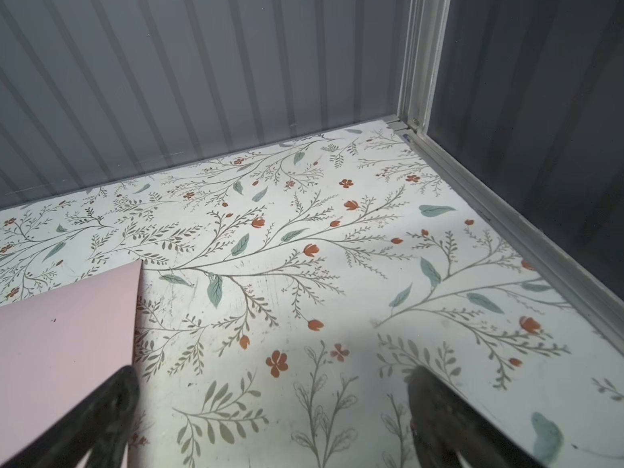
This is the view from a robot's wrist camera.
Give the depth of the point at column 17, row 69 relative to the camera. [m] Use a full sentence.

From where the picture was taken, the point at column 17, row 69 is about 0.318 m away.

am i right that the point at column 193, row 174 is further from camera than the point at column 445, row 434

yes

So how far away from us is the point at column 177, row 339 in this picture? [m] Use a full sentence.

The z-distance from the camera to the point at column 177, row 339 is 0.215 m.

